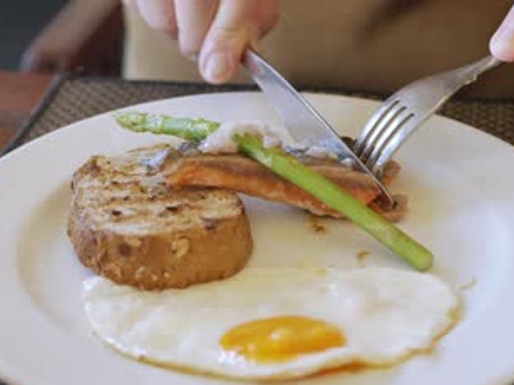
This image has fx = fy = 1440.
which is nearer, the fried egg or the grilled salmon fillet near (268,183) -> fried egg
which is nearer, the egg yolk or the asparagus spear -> egg yolk
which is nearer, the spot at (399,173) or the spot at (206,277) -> spot at (206,277)
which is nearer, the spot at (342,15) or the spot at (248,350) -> spot at (248,350)
